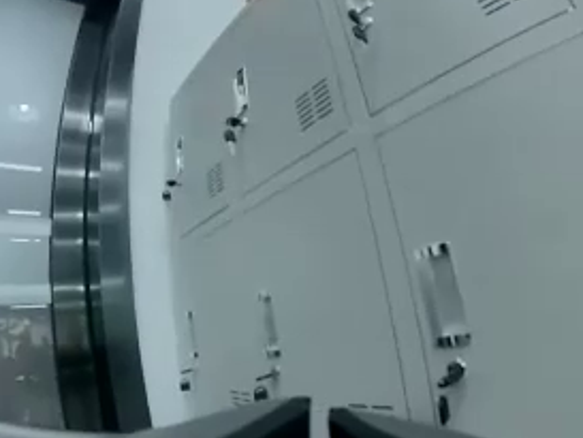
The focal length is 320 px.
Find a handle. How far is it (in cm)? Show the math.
Pixel: (438, 285)
Edges: (429, 246), (453, 346)
Apparent size = sqrt((453 - 429)^2 + (346 - 246)^2) = 103 px
Real size ≈ 10.6 cm
Distance from the camera = focal length * real size / apparent size = 320 * 10.6 / 103 = 32.9 cm
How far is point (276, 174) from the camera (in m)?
0.51
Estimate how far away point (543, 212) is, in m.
0.25
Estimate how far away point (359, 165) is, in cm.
39.8
